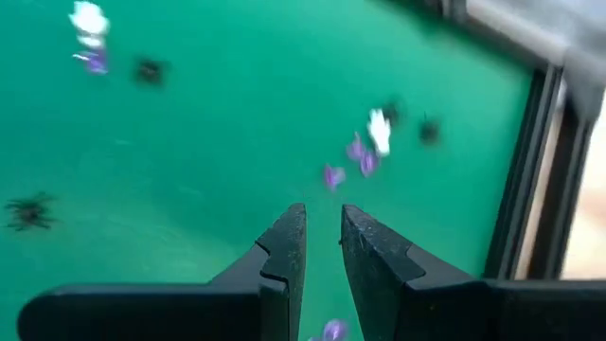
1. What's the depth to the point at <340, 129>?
29.3 cm or so.
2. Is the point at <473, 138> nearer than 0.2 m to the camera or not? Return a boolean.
False
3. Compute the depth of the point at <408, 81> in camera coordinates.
Depth: 31.1 cm.
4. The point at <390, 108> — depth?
Estimated at 30.5 cm.
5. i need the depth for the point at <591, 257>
Maybe 32.8 cm.
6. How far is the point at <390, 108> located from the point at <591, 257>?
About 27.3 cm.
